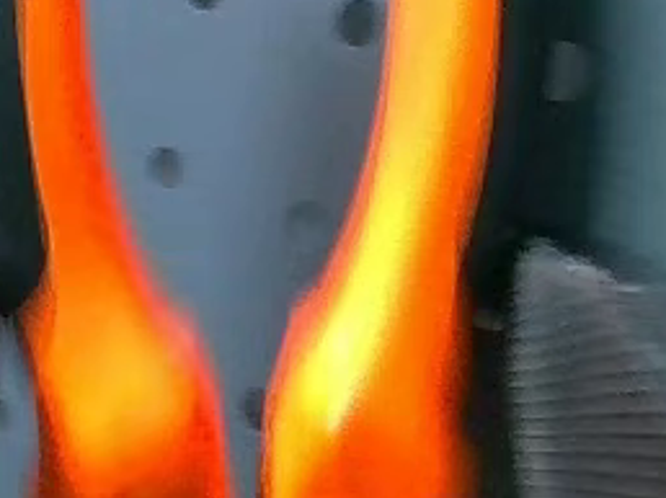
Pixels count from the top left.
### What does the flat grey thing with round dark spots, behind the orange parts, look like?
It looks like a board or panel with holes in it.

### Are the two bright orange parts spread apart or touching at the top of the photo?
They are spread apart at the top.

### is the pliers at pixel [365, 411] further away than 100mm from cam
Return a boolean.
false

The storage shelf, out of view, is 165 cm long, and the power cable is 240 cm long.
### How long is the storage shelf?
The storage shelf is 165 cm long.

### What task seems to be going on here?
The gripper seems to be moving in to pick up a hand tool.

